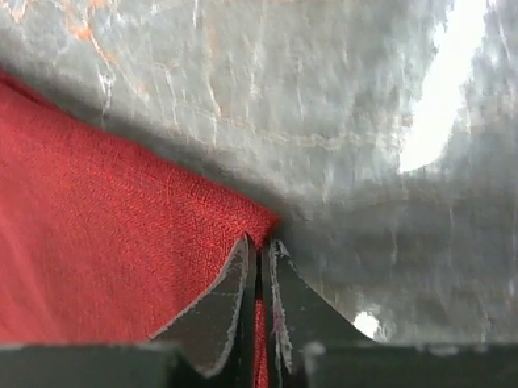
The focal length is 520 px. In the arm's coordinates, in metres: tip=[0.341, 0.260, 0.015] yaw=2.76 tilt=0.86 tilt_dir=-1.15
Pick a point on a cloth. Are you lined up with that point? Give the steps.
Cloth: pixel (94, 238)
Spot straight below the gripper: (273, 245)
Error right in the picture ≈ -0.092 m
Error up in the picture ≈ -0.022 m
Picture right, in the arm's axes = (cos(yaw), sin(yaw)) = (cos(2.76), sin(2.76)) = (-0.928, 0.372)
Picture up, in the arm's axes = (-sin(yaw), cos(yaw)) = (-0.372, -0.928)
Move = error right * picture right + error up * picture up = -0.092 * (-0.928, 0.372) + (-0.022) * (-0.372, -0.928) = (0.094, -0.014) m
Target = tip + move = (0.341, 0.260) + (0.094, -0.014) = (0.435, 0.246) m
Length of the move = sqrt(0.094^2 + (-0.014)^2) = 0.095 m
Lined up (within 0.02 m)? 0.095 >= 0.02, so no
